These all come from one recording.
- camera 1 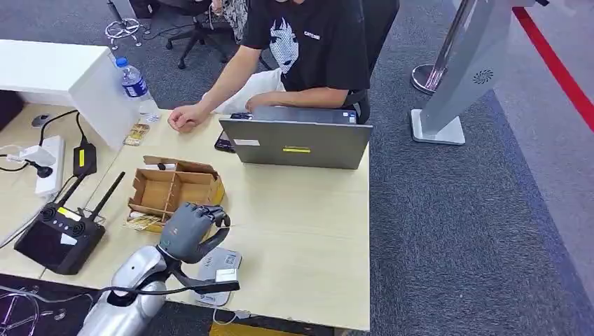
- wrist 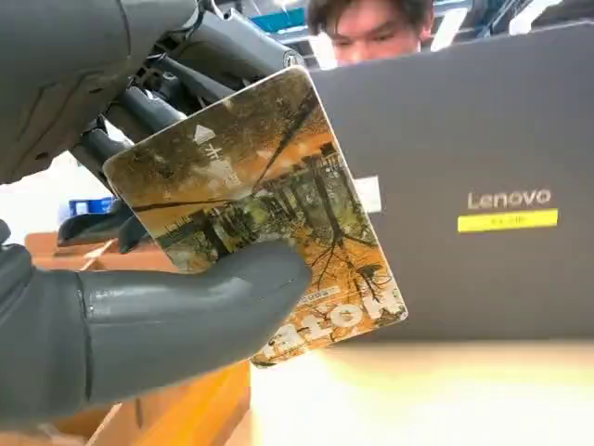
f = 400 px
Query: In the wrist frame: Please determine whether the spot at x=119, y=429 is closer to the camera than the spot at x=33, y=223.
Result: yep
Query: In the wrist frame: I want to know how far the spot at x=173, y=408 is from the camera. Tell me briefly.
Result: Estimated at 20.4 cm.
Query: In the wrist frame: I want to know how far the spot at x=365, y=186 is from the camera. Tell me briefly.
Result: Its depth is about 36.3 cm.
